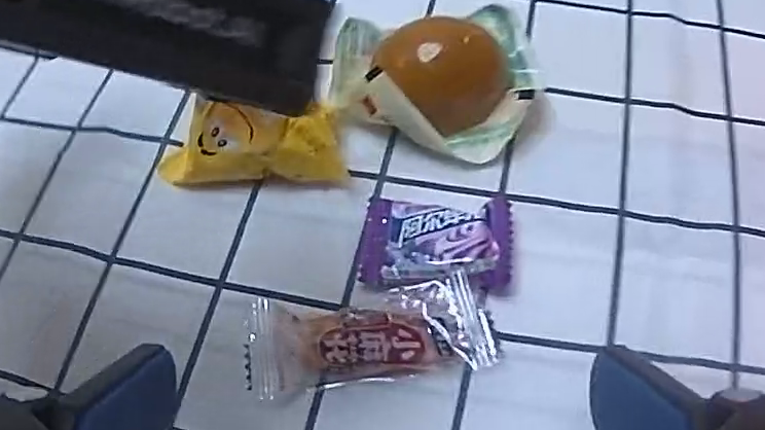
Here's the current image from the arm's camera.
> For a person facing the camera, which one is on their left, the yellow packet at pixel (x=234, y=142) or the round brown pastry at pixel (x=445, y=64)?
The round brown pastry.
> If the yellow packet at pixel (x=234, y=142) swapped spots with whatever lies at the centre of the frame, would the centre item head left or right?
Left.
